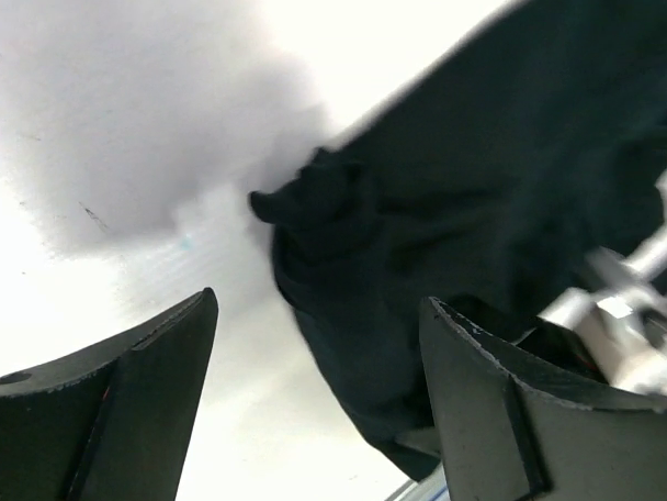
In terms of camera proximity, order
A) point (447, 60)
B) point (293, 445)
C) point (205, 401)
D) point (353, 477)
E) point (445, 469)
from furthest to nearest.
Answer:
point (353, 477), point (293, 445), point (205, 401), point (447, 60), point (445, 469)

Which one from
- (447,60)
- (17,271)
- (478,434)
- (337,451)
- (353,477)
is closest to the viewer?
(478,434)

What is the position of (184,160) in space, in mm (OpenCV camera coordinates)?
(-53, -32, 154)

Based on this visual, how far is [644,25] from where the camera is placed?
9.33 inches

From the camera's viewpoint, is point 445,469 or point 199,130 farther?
point 199,130

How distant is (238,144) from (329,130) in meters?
0.040

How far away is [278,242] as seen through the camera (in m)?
0.192

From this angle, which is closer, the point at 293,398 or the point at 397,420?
the point at 293,398

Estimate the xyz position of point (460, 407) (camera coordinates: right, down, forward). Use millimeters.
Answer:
(31, 38, 103)

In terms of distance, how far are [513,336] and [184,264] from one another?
0.756ft

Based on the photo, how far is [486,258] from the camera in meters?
0.266

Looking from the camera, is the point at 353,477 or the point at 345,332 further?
the point at 353,477

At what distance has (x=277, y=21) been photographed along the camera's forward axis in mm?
147

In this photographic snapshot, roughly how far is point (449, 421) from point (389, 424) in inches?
7.13

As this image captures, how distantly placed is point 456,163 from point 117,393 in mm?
187

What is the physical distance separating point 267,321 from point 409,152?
0.108 m

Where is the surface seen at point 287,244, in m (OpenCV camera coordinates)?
(-0.021, -0.003, 0.195)

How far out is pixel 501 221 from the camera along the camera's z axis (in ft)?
0.838

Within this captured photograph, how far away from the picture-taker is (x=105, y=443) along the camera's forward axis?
79 millimetres

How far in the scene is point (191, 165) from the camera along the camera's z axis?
156 millimetres

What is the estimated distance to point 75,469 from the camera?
7.1 cm

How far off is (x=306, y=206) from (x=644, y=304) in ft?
0.607

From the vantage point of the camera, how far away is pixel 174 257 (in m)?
0.171
